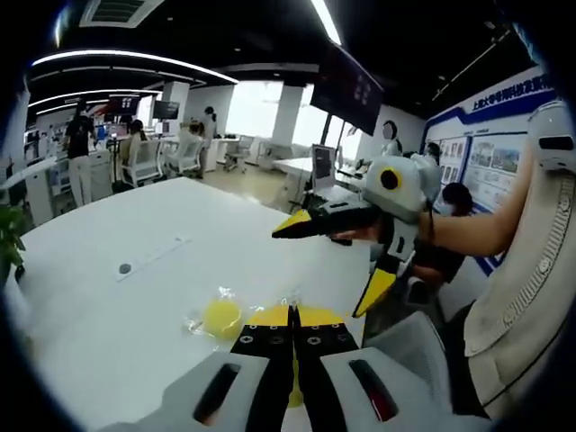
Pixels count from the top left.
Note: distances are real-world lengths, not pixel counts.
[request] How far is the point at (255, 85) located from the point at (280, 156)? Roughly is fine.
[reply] approx. 241 centimeters
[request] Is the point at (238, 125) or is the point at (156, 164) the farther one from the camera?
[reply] the point at (238, 125)
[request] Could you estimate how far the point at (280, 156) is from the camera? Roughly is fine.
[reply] approx. 489 centimeters
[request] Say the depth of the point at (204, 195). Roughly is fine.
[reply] approx. 90 centimeters
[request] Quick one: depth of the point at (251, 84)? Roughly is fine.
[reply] approx. 463 centimeters
